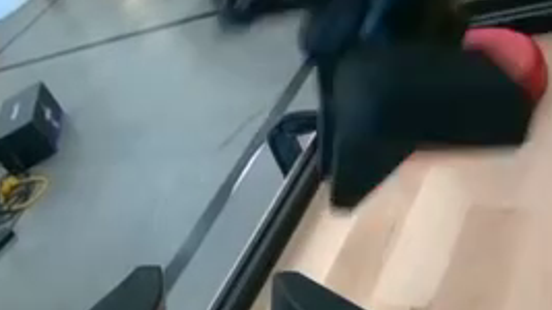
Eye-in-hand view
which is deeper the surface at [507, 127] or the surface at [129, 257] the surface at [129, 257]
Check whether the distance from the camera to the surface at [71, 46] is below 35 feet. yes
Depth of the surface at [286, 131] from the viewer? 2 feet
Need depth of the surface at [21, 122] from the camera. 10 feet
